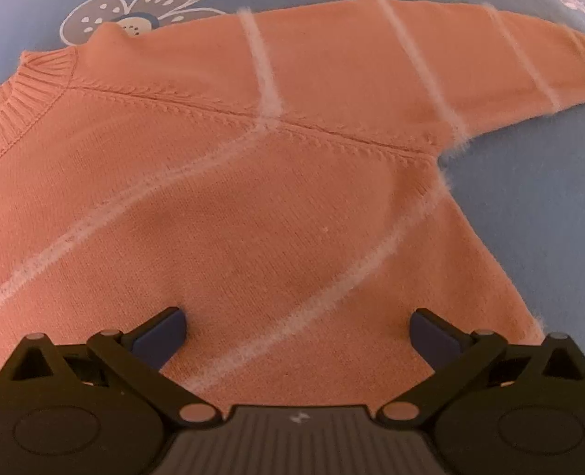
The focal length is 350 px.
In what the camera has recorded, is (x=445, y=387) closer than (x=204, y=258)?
Yes

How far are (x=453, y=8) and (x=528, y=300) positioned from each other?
240 millimetres

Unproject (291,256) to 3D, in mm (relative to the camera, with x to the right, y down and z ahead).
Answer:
(0, 8, 152)

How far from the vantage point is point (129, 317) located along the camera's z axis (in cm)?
13.9

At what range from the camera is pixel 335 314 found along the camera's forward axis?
0.146 metres

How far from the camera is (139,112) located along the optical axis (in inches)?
6.78

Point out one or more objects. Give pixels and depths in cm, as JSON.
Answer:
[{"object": "sweater", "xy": [219, 204], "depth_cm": 15.8}]

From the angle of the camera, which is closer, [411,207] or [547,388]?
[547,388]

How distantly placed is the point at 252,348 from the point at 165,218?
7.1 cm

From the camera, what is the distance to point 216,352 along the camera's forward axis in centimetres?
13.8

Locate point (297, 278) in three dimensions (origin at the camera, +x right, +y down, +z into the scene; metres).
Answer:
(0.002, 0.017, 0.149)

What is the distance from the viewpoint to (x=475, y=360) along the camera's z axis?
76mm

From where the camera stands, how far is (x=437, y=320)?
118mm

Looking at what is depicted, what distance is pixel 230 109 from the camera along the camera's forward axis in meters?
0.174

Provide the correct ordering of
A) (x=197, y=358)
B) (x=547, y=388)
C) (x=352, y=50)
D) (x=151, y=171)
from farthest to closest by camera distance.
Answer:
1. (x=352, y=50)
2. (x=151, y=171)
3. (x=197, y=358)
4. (x=547, y=388)

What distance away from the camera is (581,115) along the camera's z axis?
0.209m

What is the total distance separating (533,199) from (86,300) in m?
0.251

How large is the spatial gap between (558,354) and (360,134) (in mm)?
138
